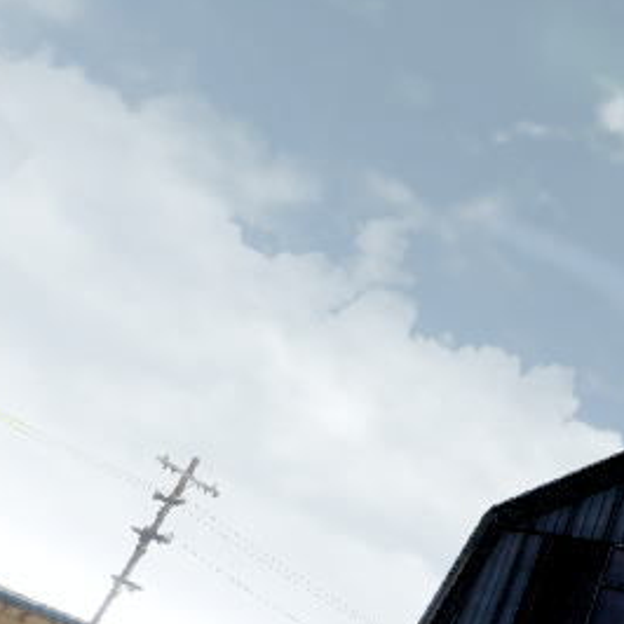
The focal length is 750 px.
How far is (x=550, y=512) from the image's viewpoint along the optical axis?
1962 centimetres

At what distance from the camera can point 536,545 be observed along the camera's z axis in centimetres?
1930

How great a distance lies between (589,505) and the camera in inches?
737

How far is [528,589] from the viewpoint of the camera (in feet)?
60.2
